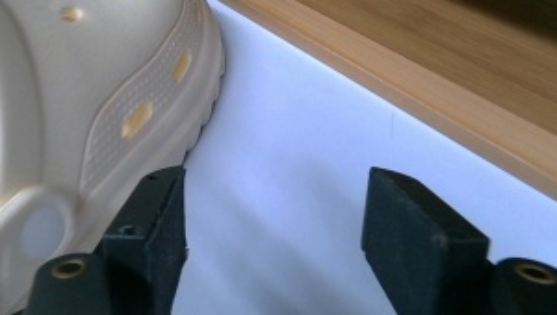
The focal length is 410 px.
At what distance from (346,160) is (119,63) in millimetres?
100

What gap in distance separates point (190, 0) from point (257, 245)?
0.112 metres

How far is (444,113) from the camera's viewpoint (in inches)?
7.09

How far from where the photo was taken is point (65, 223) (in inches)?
4.50

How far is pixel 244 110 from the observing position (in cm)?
19.6

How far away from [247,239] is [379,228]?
0.242 feet

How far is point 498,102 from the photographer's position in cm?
18.7

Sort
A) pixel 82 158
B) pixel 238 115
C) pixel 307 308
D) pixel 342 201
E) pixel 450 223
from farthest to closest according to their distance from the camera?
pixel 238 115
pixel 342 201
pixel 307 308
pixel 82 158
pixel 450 223

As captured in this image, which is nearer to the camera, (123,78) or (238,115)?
(123,78)

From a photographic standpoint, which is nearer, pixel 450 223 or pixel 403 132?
pixel 450 223

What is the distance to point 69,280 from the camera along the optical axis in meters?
0.060

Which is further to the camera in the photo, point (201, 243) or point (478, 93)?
point (478, 93)

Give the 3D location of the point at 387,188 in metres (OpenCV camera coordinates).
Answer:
(0.024, 0.007, 0.094)

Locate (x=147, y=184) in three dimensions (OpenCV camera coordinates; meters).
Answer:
(-0.030, 0.006, 0.090)

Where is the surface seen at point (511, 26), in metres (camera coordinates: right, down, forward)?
(0.114, -0.065, 0.213)

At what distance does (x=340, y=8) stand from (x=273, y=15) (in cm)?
3.7

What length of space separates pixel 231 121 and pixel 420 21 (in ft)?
0.371

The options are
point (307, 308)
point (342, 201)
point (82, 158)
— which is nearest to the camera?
point (82, 158)

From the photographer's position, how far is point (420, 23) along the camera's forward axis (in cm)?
21.9

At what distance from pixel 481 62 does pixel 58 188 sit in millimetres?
190

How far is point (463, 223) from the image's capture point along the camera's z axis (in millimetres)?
77

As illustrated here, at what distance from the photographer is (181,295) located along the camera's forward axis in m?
0.148

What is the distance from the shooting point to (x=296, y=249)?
0.157m
